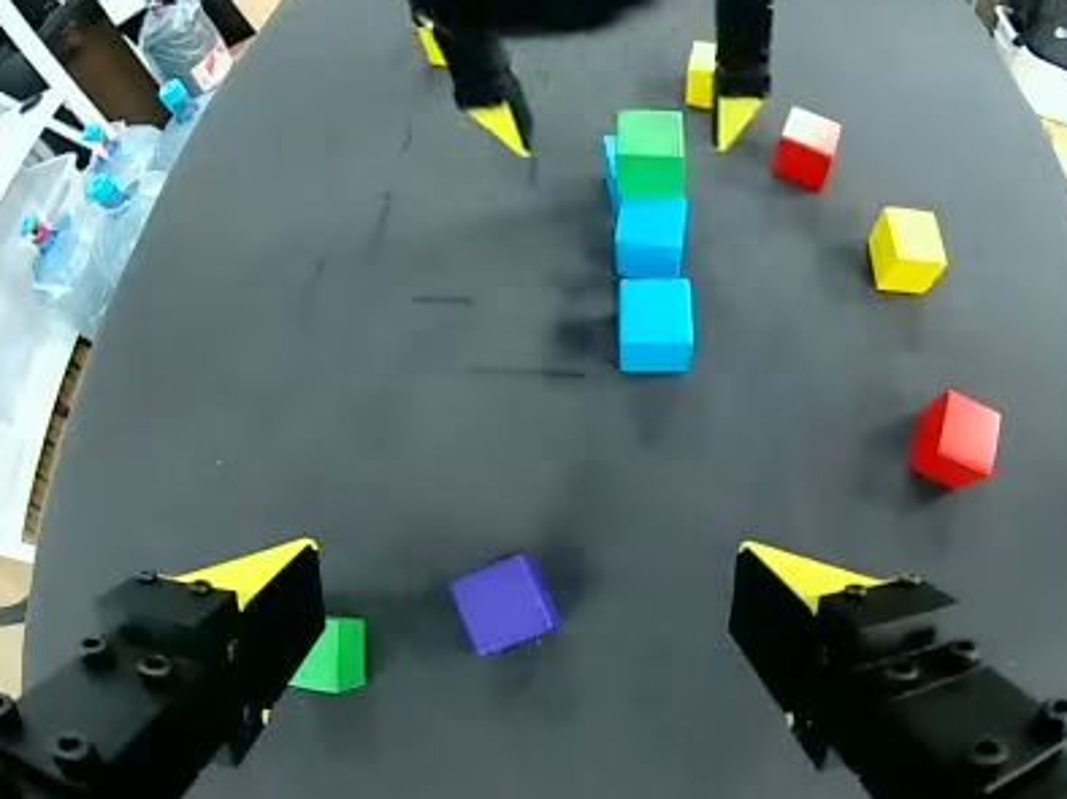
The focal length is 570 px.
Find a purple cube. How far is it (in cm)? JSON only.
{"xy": [507, 608], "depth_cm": 18.8}
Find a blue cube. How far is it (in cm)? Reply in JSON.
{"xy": [656, 331], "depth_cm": 22.4}
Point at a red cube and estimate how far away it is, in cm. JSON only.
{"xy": [960, 426], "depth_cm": 18.3}
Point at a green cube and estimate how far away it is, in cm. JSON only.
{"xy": [331, 667], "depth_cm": 18.6}
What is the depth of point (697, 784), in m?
0.17
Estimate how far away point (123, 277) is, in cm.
34.3
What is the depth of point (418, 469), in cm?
24.7
